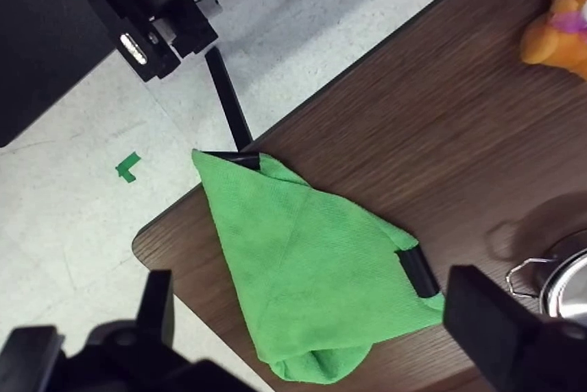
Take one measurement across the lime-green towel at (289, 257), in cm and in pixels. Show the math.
Actual span ≈ 14.3 cm
Endpoints: (232, 277), (391, 224)
Span in pixels = √((391 - 232)² + (277 - 224)²) = 168 px
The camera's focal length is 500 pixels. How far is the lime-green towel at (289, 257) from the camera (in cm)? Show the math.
Depth = focal length · actual span / span in pixels = 500 · 14.3 / 168 = 42.6 cm
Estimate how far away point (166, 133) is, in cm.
119.0
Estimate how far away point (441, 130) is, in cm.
36.0
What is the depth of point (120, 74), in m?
1.137
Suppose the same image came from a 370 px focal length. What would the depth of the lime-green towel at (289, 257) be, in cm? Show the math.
Depth = focal length · actual span / span in pixels = 370 · 14.3 / 168 = 31.5 cm
